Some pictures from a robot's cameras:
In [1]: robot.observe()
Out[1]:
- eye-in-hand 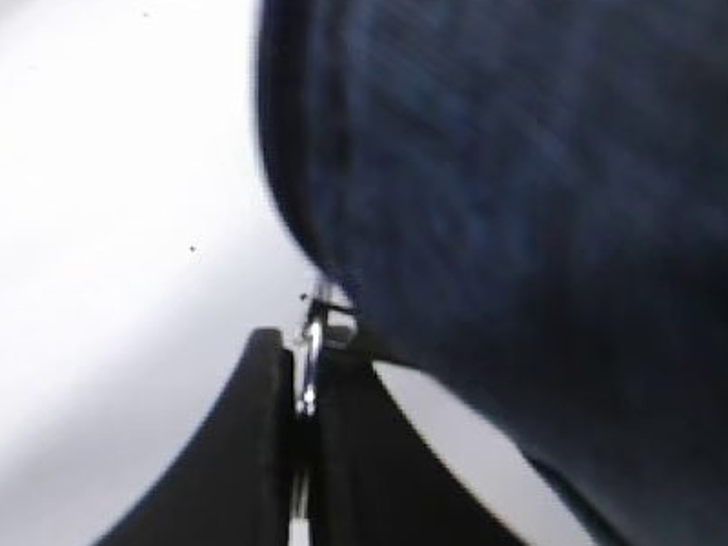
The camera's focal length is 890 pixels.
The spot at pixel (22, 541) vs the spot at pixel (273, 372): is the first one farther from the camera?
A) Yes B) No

A) Yes

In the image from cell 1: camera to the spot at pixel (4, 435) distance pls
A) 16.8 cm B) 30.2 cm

B) 30.2 cm

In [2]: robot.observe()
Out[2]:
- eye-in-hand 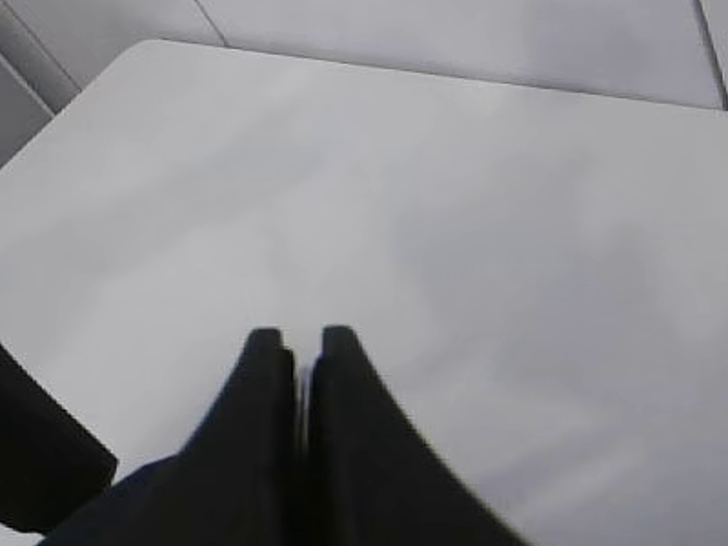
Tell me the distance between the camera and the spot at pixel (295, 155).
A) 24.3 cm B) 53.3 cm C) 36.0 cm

B) 53.3 cm

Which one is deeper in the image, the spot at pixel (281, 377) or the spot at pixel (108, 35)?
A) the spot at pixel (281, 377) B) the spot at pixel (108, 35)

B) the spot at pixel (108, 35)

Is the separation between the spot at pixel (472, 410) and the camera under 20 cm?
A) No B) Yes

A) No

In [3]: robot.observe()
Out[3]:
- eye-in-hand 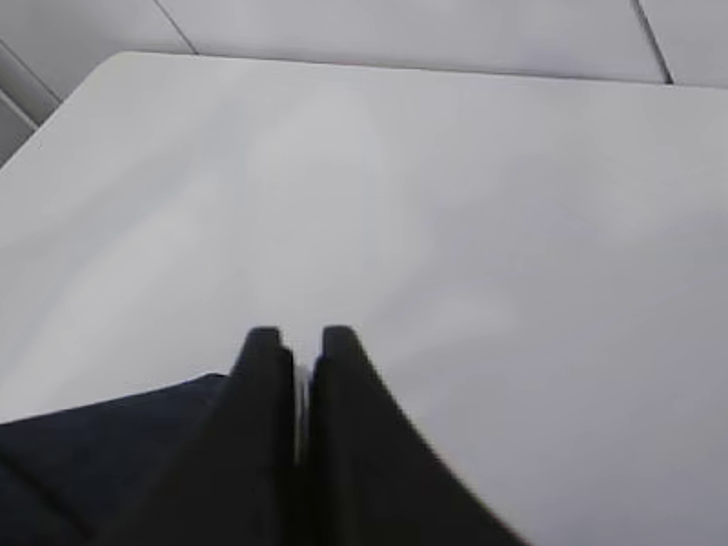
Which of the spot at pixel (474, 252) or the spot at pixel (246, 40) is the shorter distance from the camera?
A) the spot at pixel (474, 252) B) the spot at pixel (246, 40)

A) the spot at pixel (474, 252)

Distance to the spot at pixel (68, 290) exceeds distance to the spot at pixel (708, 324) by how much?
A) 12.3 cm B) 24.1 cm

B) 24.1 cm

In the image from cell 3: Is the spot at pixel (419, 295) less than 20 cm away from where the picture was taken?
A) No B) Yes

A) No

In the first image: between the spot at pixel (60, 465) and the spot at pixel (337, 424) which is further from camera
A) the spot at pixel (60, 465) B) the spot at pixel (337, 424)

A) the spot at pixel (60, 465)

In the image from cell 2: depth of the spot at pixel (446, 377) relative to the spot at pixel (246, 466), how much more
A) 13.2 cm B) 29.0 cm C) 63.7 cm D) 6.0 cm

B) 29.0 cm

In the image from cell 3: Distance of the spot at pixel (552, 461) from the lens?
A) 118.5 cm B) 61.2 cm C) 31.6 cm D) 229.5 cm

C) 31.6 cm

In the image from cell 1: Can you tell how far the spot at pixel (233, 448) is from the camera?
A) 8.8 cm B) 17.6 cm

A) 8.8 cm

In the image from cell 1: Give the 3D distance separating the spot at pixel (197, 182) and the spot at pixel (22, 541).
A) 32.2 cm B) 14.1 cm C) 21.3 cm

B) 14.1 cm

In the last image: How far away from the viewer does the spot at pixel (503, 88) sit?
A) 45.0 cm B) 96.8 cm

A) 45.0 cm

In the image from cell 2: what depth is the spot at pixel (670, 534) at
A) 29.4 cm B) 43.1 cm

A) 29.4 cm

